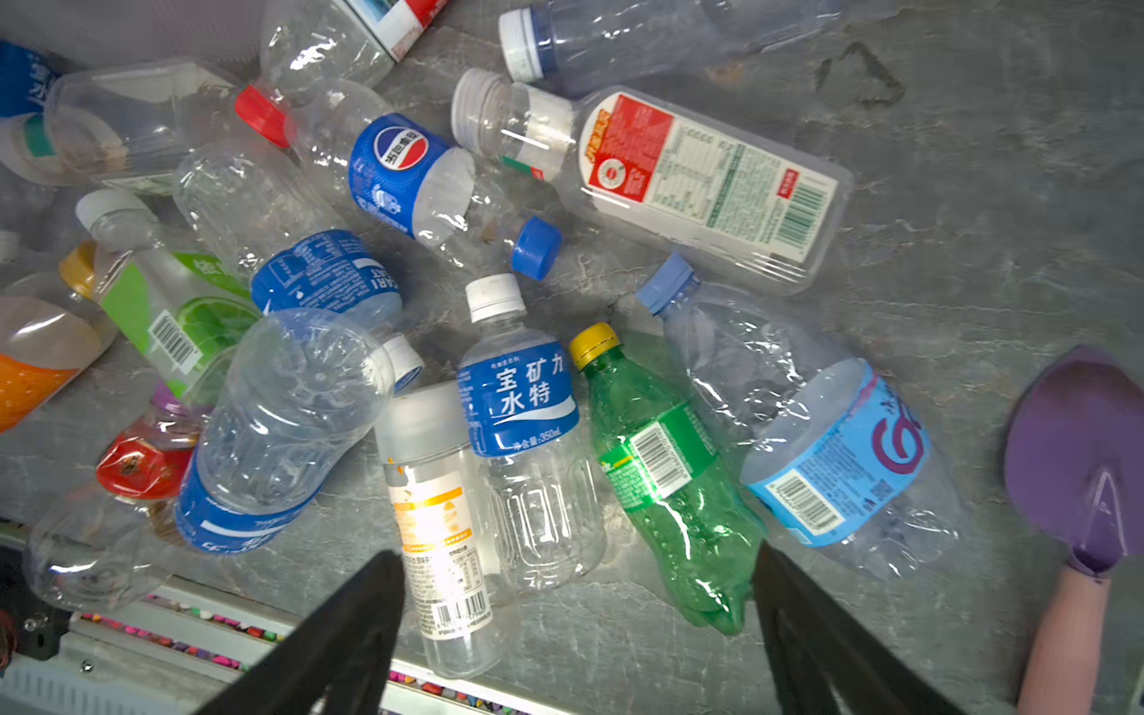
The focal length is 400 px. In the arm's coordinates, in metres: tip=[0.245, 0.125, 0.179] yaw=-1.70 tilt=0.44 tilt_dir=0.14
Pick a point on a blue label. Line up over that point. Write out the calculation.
Blue label: at (518, 400)
Going straight down, the gripper lands at: (602, 432)
Offset right in the picture ≈ -0.042 m
Offset up in the picture ≈ 0.019 m
Picture right, in the arm's axes = (cos(yaw), sin(yaw)) = (cos(-1.70), sin(-1.70)) = (-0.129, -0.992)
Picture up, in the arm's axes = (-sin(yaw), cos(yaw)) = (0.992, -0.129)
Move = offset right × picture right + offset up × picture up = -0.042 × (-0.129, -0.992) + 0.019 × (0.992, -0.129) = (0.024, 0.039) m
Goal = tip + move = (0.245, 0.125) + (0.024, 0.039) = (0.269, 0.164) m
Length of the move = √(0.024² + 0.039²) = 0.046 m
Lined up before moving (within 0.02 m)? 0.046 ≥ 0.02, so no
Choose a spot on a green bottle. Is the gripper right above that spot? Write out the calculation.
Green bottle: at (665, 470)
Going straight down, the gripper lands at: (602, 432)
Offset right in the picture ≈ 0.032 m
Offset up in the picture ≈ -0.013 m
Picture right, in the arm's axes = (cos(yaw), sin(yaw)) = (cos(-1.70), sin(-1.70)) = (-0.129, -0.992)
Picture up, in the arm's axes = (-sin(yaw), cos(yaw)) = (0.992, -0.129)
Move = offset right × picture right + offset up × picture up = 0.032 × (-0.129, -0.992) + (-0.013) × (0.992, -0.129) = (-0.017, -0.030) m
Goal = tip + move = (0.245, 0.125) + (-0.017, -0.030) = (0.228, 0.095) m
Length of the move = √((-0.017)² + (-0.030)²) = 0.034 m
Lined up (within 0.02 m)? 0.034 ≥ 0.02, so no
